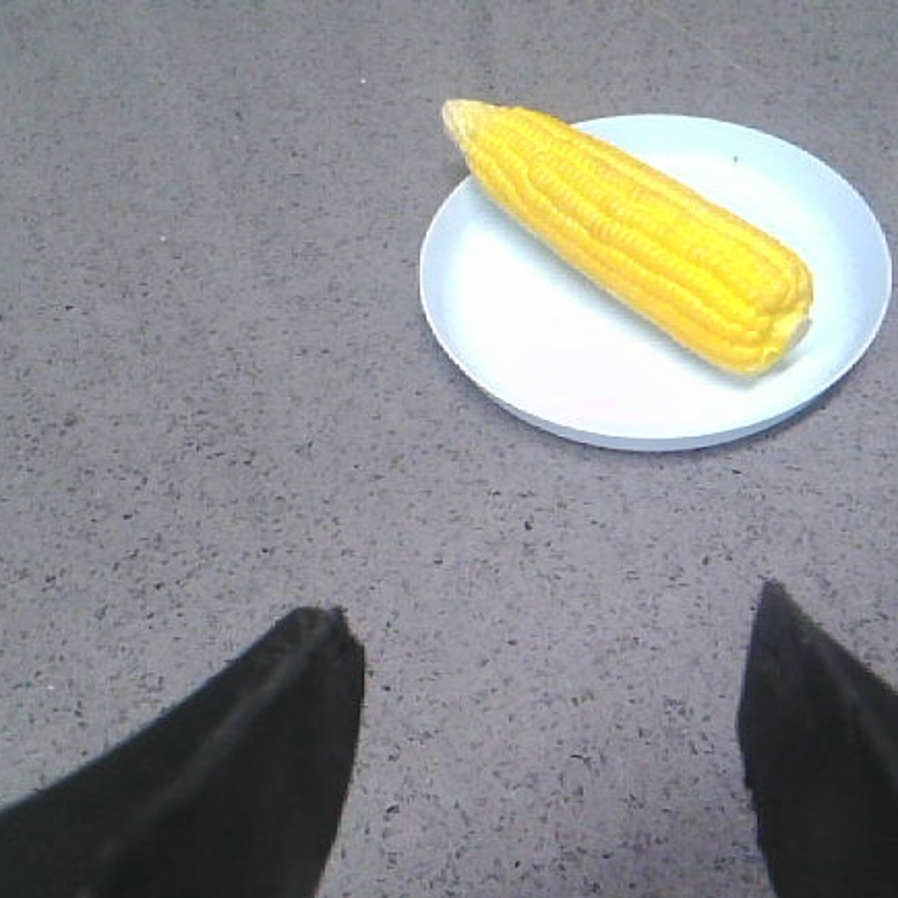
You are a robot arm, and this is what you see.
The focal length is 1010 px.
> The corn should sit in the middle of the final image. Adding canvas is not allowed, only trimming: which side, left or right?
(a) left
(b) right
(a) left
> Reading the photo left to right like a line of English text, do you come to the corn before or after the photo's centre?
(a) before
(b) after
(b) after
